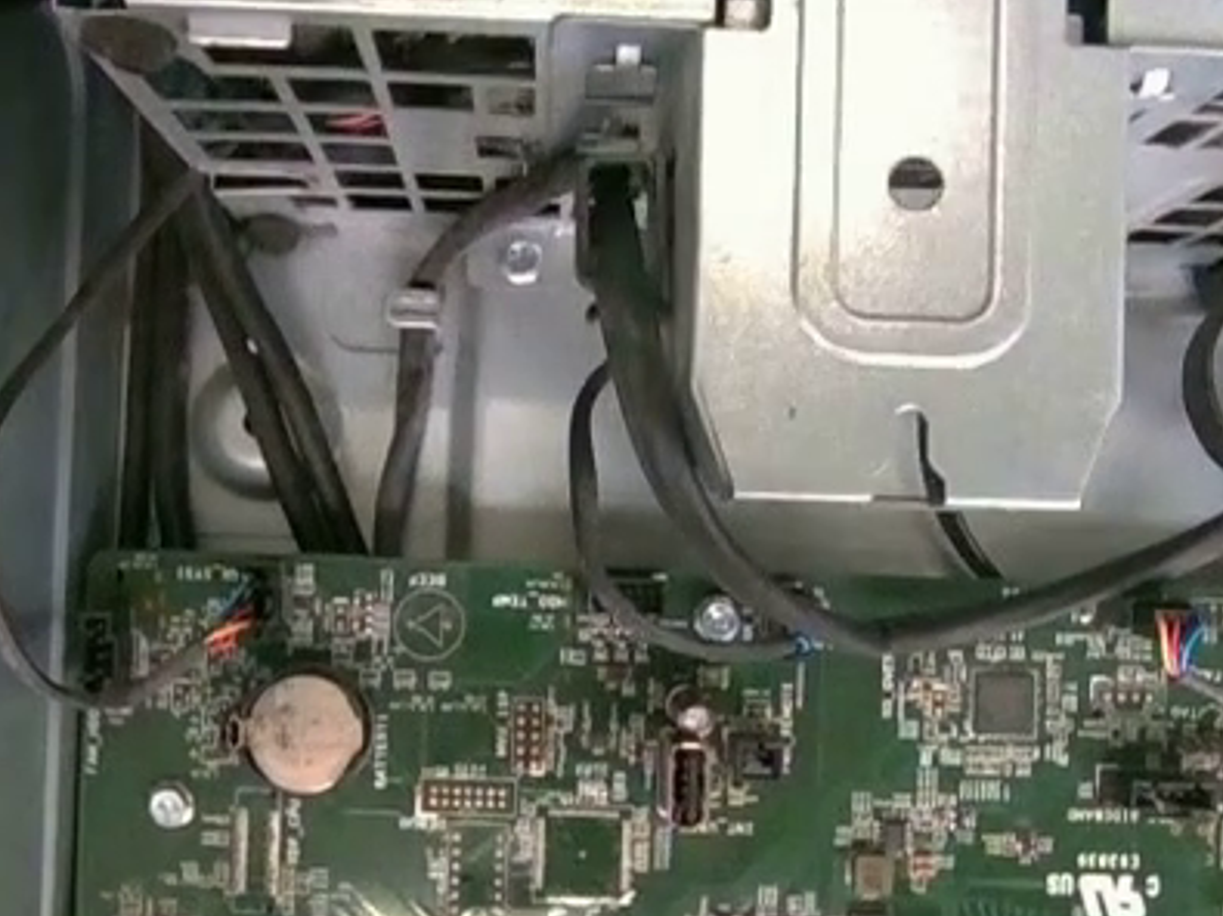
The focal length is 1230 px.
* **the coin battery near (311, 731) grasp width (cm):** 2.2
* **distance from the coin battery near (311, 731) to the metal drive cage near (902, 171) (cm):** 13.1
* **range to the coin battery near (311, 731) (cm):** 20.8
